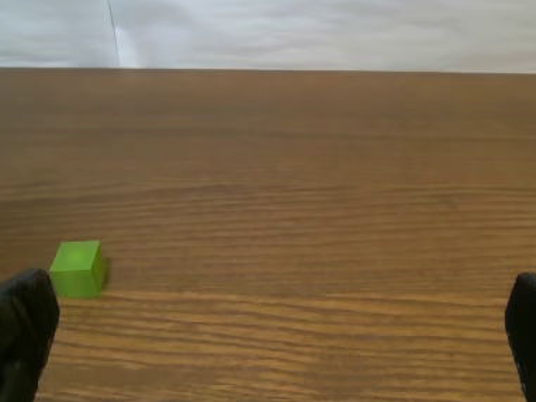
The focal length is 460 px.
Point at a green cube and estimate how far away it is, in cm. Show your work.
Location: (79, 269)
Endpoints: (78, 242), (78, 297)
Size in pixels = 297 - 242 = 55 px
Real size ~ 3.6 cm
Depth = focal length * real size / size in pixels = 460 * 3.6 / 55 = 30.1 cm
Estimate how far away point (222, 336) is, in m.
0.282
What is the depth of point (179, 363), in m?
0.266
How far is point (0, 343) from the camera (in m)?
0.081
